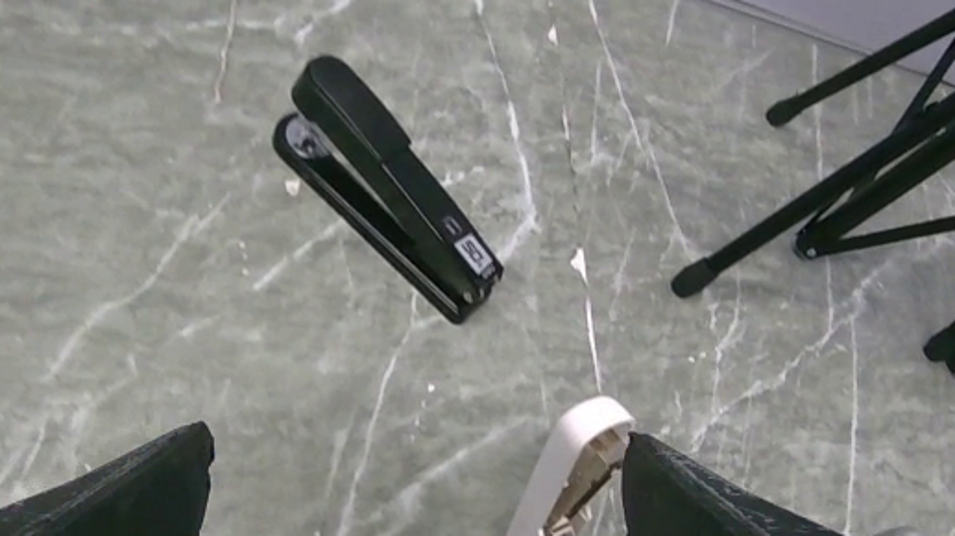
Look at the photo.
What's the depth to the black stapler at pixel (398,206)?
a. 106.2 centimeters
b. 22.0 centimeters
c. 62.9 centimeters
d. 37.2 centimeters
d. 37.2 centimeters

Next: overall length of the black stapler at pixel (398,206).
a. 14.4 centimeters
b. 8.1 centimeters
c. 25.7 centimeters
a. 14.4 centimeters

